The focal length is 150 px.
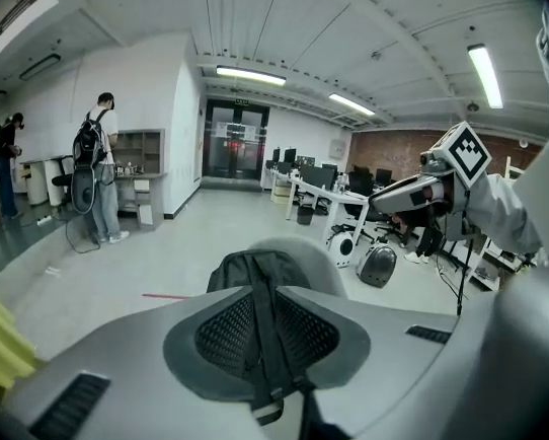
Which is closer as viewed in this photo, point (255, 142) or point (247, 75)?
point (247, 75)

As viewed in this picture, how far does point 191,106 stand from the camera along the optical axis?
7.203 ft

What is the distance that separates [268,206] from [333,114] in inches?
137.67

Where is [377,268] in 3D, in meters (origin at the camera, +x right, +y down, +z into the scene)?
(1.004, 0.478, 1.325)

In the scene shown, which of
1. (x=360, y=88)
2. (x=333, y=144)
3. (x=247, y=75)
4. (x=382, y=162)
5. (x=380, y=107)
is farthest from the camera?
(x=333, y=144)

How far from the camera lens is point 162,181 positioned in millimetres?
1805

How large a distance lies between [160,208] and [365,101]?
4.76 m

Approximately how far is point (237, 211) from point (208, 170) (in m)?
2.31

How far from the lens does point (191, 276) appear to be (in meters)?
1.21

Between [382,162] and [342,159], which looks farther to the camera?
[342,159]

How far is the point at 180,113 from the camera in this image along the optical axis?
1756 mm

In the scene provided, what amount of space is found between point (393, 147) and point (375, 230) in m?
2.52

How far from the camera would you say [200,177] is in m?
4.02

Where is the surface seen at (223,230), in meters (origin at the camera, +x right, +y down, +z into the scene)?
(-0.714, 0.154, 2.068)

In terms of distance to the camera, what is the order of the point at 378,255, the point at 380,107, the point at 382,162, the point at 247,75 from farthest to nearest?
the point at 382,162, the point at 380,107, the point at 247,75, the point at 378,255

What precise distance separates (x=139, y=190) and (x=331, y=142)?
532.6 cm

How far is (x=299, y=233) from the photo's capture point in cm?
238.4

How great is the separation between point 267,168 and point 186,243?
3273 mm

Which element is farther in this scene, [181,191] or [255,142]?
[255,142]

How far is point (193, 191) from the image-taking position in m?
3.34

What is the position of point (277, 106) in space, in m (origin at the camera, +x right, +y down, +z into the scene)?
(0.108, -3.352, 3.878)

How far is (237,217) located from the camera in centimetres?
257.4

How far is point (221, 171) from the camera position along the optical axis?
4368 millimetres
